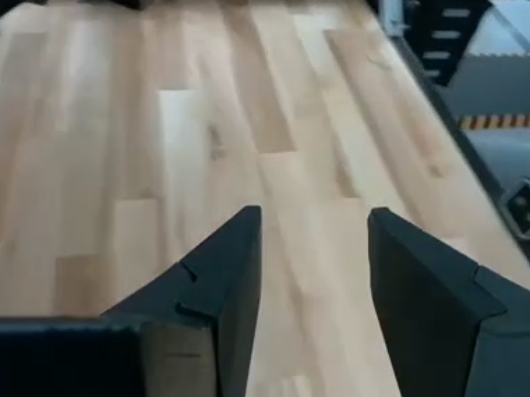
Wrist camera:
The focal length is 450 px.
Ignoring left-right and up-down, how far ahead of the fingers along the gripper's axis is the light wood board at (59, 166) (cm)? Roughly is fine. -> 29 centimetres
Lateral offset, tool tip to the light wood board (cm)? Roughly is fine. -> 22 centimetres to the left
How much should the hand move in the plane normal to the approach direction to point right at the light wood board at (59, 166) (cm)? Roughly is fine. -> 22 centimetres to the left, then 10 centimetres down
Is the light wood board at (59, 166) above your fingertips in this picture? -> yes
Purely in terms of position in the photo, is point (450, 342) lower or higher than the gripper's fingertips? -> lower
